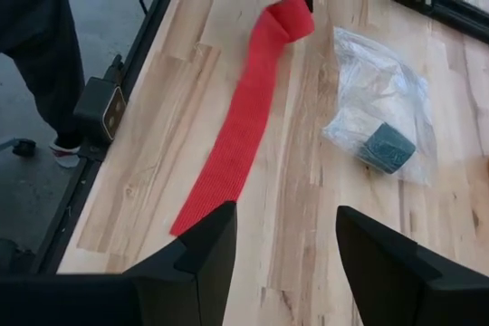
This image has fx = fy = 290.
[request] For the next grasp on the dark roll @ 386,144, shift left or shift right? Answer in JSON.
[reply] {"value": "right"}
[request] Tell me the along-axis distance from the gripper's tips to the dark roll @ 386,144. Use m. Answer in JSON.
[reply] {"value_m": 0.251}
